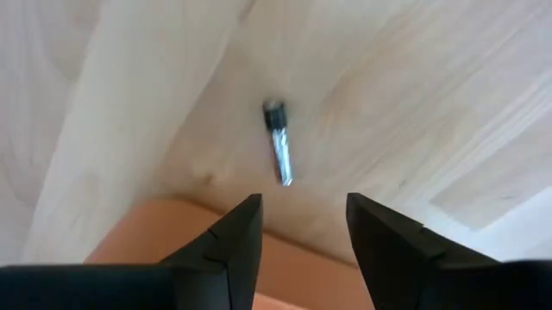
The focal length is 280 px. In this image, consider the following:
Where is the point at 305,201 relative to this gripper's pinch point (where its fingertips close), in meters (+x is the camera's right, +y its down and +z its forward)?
(0.005, 0.007, 0.051)

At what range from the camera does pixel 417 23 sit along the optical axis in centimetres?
10.7

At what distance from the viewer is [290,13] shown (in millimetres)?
105

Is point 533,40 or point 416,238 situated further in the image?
point 533,40

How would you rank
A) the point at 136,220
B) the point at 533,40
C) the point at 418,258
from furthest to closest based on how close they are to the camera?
the point at 136,220
the point at 533,40
the point at 418,258

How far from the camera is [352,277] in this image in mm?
182

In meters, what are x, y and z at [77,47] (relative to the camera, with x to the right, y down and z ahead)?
(-0.081, -0.044, 0.112)

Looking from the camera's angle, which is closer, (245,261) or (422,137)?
(245,261)

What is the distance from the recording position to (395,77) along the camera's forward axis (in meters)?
0.119

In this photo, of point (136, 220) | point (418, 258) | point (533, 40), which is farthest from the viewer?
point (136, 220)

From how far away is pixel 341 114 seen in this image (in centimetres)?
12.9

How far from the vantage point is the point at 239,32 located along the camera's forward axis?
0.357 ft

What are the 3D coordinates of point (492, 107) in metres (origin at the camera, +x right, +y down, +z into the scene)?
(0.098, -0.023, 0.127)

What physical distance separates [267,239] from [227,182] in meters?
0.046

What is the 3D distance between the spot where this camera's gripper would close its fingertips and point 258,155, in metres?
0.043

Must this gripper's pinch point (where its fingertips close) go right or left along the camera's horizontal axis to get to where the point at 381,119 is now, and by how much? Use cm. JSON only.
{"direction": "right", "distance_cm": 3.8}

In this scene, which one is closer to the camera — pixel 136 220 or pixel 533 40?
pixel 533 40

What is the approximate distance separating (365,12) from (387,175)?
0.270 ft

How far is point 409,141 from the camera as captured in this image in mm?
138

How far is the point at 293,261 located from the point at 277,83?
0.104 metres

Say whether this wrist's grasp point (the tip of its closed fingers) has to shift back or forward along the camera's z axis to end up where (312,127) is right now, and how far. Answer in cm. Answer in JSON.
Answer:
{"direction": "forward", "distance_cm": 2.4}

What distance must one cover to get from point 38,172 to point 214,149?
3.83 inches

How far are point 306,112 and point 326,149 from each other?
0.076 feet

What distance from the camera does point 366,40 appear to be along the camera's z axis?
11.1 cm

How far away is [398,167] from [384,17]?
0.075 metres

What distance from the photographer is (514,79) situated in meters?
0.120

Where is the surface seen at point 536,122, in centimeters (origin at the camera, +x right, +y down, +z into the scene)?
(12.3, -1.7, 13.2)
